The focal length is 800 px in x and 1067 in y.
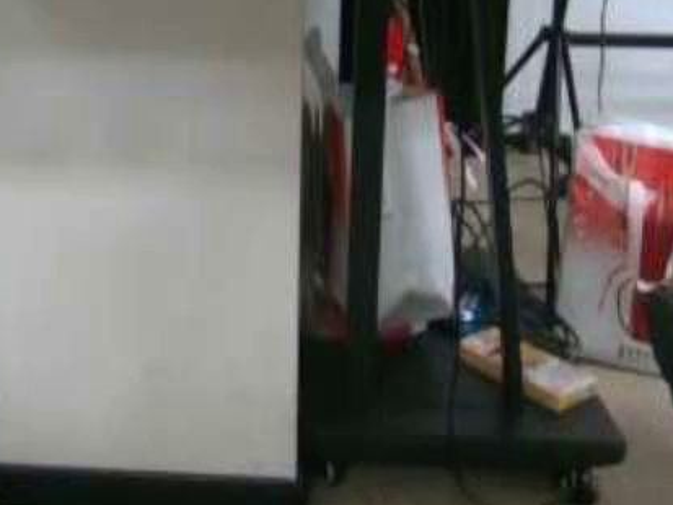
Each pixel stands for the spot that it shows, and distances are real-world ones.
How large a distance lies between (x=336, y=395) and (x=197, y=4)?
43.8 centimetres

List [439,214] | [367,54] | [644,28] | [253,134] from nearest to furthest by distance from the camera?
[253,134] → [367,54] → [439,214] → [644,28]

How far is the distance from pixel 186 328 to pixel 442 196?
0.413 meters

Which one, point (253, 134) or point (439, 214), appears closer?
point (253, 134)

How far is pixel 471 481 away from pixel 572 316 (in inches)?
16.54

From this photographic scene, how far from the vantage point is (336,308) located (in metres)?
1.180

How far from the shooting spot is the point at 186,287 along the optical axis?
0.892m

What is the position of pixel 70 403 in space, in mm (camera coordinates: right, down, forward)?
(-313, 135, 917)

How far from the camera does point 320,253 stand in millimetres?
1180

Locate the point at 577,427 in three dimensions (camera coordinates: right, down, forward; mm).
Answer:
(304, 168, 1048)

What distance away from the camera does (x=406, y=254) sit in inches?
43.77

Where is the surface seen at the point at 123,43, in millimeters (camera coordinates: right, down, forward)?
(-225, -165, 829)

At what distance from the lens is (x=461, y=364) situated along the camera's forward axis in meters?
1.173

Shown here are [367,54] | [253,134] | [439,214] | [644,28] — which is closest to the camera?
[253,134]

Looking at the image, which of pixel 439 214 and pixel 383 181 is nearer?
pixel 383 181

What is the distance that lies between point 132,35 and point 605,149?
2.768ft

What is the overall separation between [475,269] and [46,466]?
0.810 m

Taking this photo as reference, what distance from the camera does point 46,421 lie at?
3.017 feet

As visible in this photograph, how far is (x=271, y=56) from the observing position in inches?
33.12

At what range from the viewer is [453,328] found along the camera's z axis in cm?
125.1

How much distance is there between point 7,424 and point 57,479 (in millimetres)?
79

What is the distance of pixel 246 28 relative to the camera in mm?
834

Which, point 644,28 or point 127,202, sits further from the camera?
point 644,28
